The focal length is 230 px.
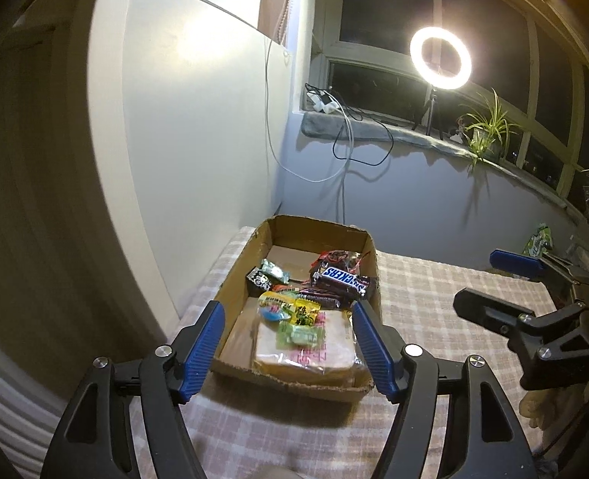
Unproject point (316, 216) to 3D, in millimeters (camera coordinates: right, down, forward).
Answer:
(81, -87, 869)

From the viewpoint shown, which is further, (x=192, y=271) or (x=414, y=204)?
(x=414, y=204)

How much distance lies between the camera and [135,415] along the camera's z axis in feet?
0.47

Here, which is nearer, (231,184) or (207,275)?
(207,275)

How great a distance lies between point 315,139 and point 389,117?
689mm

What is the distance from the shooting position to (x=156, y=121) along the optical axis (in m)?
0.19

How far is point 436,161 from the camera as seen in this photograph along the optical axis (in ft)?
2.10

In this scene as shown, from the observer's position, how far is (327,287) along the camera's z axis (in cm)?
26.8

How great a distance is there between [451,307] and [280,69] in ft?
2.14

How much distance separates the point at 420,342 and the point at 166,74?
0.45 metres

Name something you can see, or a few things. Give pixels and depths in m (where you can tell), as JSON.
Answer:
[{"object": "ring light", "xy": [440, 59]}, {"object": "plant", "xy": [487, 131]}, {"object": "shallow cardboard box", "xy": [289, 384], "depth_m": 0.154}, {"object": "large flat wrapped pack", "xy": [304, 350], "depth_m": 0.198}, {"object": "yellow sachet", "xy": [306, 312], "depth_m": 0.229}, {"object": "round jelly cup", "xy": [272, 308], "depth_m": 0.225}]

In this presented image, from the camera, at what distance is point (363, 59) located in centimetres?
100.1

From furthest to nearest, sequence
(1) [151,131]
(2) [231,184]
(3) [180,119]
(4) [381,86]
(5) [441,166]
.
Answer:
(4) [381,86], (5) [441,166], (2) [231,184], (3) [180,119], (1) [151,131]

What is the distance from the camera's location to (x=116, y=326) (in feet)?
0.78

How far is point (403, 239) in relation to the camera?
0.82 m

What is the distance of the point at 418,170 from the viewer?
0.67 meters

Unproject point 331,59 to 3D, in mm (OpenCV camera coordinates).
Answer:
(219, -1031, 1041)

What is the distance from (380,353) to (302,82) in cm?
88.7
